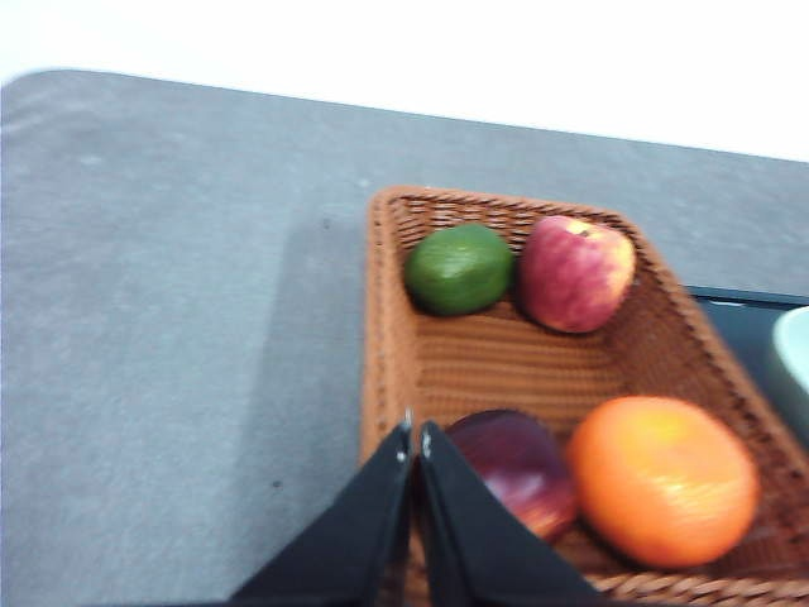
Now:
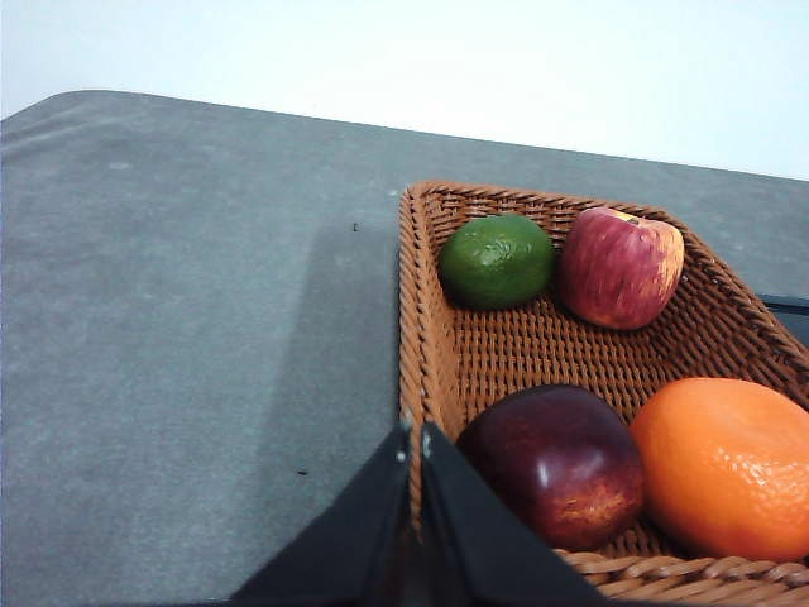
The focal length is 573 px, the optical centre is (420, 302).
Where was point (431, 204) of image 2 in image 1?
[398, 210]
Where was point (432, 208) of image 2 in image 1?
[400, 213]
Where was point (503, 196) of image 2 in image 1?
[467, 201]
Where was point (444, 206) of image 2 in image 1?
[410, 212]
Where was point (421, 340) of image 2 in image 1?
[381, 367]
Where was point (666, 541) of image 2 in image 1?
[597, 543]
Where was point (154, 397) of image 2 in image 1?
[137, 413]
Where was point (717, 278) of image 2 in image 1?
[662, 288]
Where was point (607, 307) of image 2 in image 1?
[560, 315]
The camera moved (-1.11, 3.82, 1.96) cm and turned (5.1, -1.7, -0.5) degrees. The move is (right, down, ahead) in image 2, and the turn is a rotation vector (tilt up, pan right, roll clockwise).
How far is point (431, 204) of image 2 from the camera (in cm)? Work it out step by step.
Same point in image 1: (398, 210)
Lens distortion: small
With the camera's turn undone = (398, 210) rotated by (-5.1, 1.7, 0.5) degrees = (416, 262)
Shift in y = 262 - 204 = 58 px
Pixels from centre = 262 - 302 = -40 px
Depth = (focal length * move down - pixels from centre * move ahead) / shift = (573 * 3.82 - (-40) * 1.96) / 58 = (2188.86 - (-78.4)) / 58 = 2267.26 / 58 = 39.1 cm
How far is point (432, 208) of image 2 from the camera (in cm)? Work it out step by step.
Same point in image 1: (400, 213)
Lens distortion: small
With the camera's turn undone = (400, 213) rotated by (-5.1, 1.7, 0.5) degrees = (418, 265)
Shift in y = 265 - 208 = 57 px
Pixels from centre = 265 - 302 = -37 px
Depth = (focal length * move down - pixels from centre * move ahead) / shift = (573 * 3.82 - (-37) * 1.96) / 57 = (2188.86 - (-72.52)) / 57 = 2261.38 / 57 = 39.7 cm
